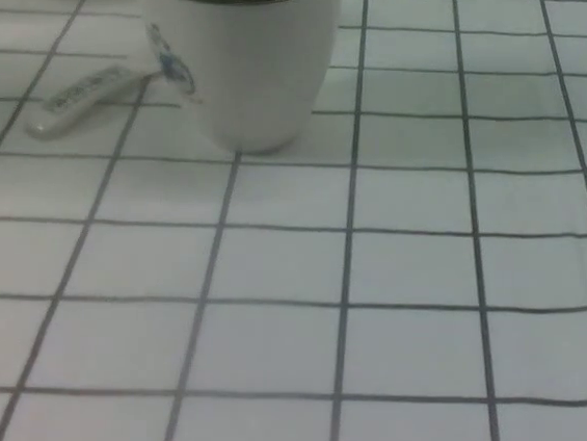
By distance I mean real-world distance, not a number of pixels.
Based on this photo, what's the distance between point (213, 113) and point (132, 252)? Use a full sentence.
Going straight from point (213, 113) to point (132, 252) covers 6.4 cm.
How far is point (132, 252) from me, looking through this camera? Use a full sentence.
Point (132, 252) has a depth from the camera of 35.9 cm.
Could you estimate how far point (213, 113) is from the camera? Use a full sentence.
In camera coordinates, point (213, 113) has a depth of 38.2 cm.
